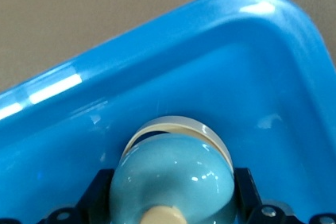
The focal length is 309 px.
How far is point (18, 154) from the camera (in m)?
0.17
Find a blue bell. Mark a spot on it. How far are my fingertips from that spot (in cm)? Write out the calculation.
Where the fingertips would meet: at (173, 181), depth ~ 16.4 cm
Blue bell: at (173, 193), depth ~ 11.8 cm
Forward = object depth - fingertip depth = 11.8 - 16.4 = -4.6 cm
Right of the fingertips ~ 0.3 cm
Down from the fingertips ~ -1.2 cm
Distance = sqrt(forward**2 + right**2 + down**2) = sqrt((-4.6)**2 + 0.3**2 + (-1.2)**2) = 4.8 cm
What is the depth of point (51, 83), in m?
0.13
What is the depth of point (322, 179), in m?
0.16
